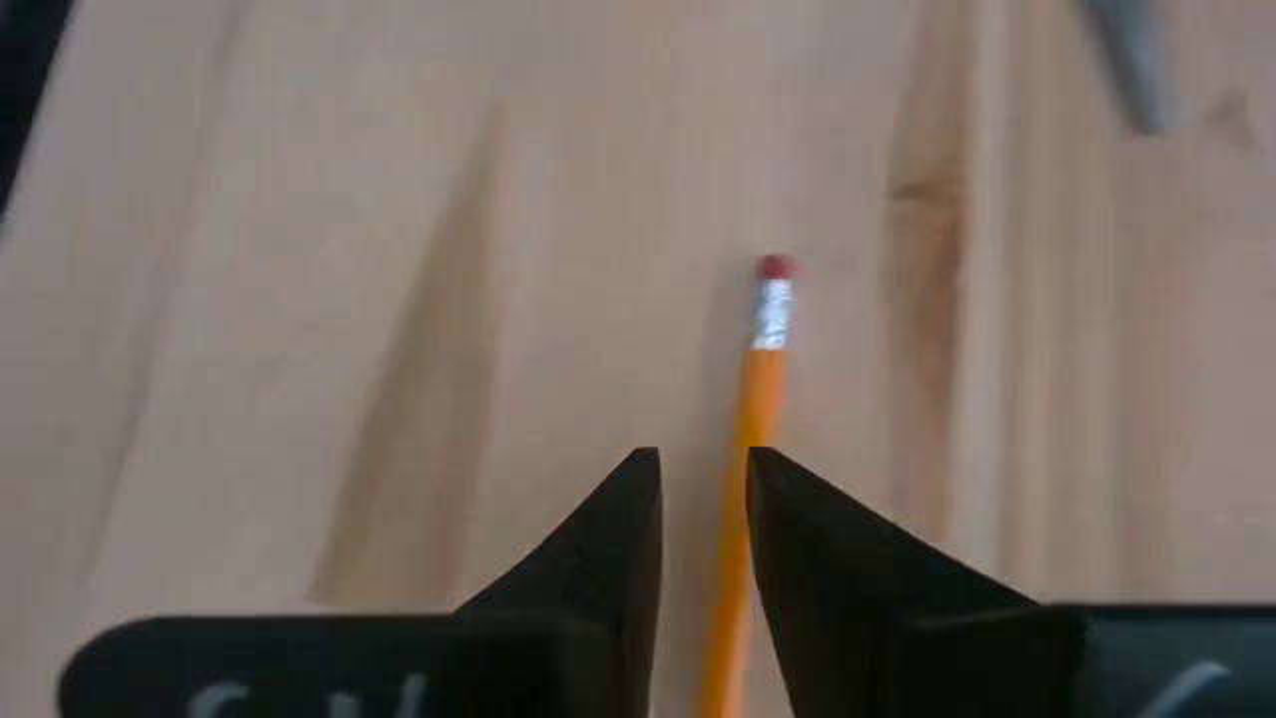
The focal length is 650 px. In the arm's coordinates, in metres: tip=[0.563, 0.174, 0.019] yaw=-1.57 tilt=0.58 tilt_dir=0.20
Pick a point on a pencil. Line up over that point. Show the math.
Pencil: at (758, 379)
Where the gripper would land: (715, 474)
Error right in the picture: about 0.008 m
Error up in the picture: about 0.017 m
Picture right, in the arm's axes = (cos(yaw), sin(yaw)) = (cos(-1.57), sin(-1.57)) = (0.001, -1.000)
Picture up, in the arm's axes = (-sin(yaw), cos(yaw)) = (1.000, 0.001)
Move = error right * picture right + error up * picture up = 0.008 * (0.001, -1.000) + 0.017 * (1.000, 0.001) = (0.017, -0.008) m
New position = tip + move = (0.563, 0.174) + (0.017, -0.008) = (0.580, 0.166) m
Distance to move = sqrt(0.017^2 + (-0.008)^2) = 0.019 m
Lined up before the move (within 0.02 m)? 0.019 < 0.02, so yes
